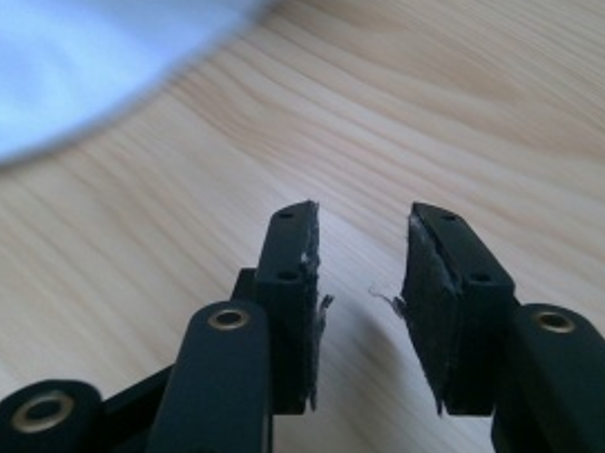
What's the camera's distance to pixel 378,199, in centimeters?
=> It's roughly 13.9 cm from the lens.
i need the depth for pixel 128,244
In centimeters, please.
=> The depth is 12.7 cm.
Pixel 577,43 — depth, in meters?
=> Estimated at 0.182 m.
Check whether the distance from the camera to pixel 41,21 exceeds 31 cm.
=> No
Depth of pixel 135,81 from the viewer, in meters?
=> Roughly 0.155 m.
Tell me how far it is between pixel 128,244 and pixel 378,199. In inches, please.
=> About 2.7 in apart.
